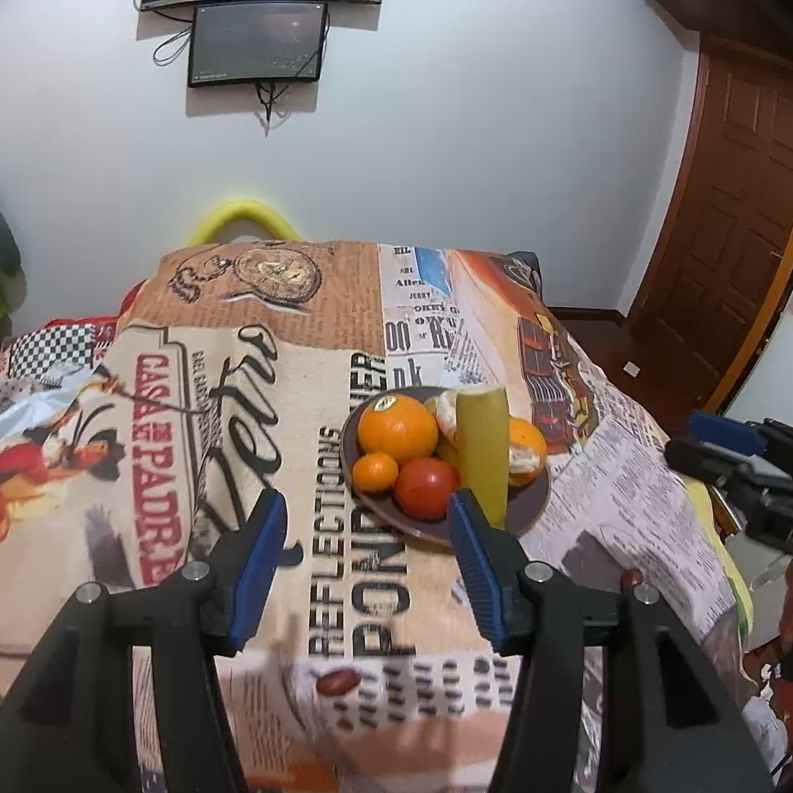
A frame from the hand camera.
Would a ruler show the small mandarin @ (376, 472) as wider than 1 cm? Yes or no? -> yes
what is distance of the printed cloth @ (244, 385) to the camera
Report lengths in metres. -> 0.348 m
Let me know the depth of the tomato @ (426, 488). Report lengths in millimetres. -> 265 mm
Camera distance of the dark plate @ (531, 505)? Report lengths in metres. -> 0.298 m
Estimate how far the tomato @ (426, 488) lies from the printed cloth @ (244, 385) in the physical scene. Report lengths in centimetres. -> 19.4 cm
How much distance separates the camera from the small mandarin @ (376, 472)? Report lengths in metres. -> 0.272 m
